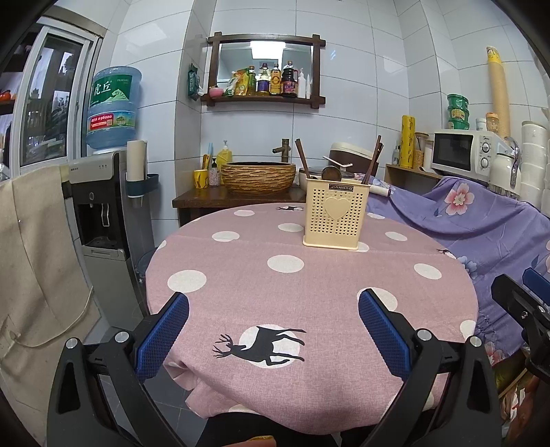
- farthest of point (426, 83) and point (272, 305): point (426, 83)
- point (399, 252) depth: 18.1 in
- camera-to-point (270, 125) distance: 47.6 in
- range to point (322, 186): 16.8 in
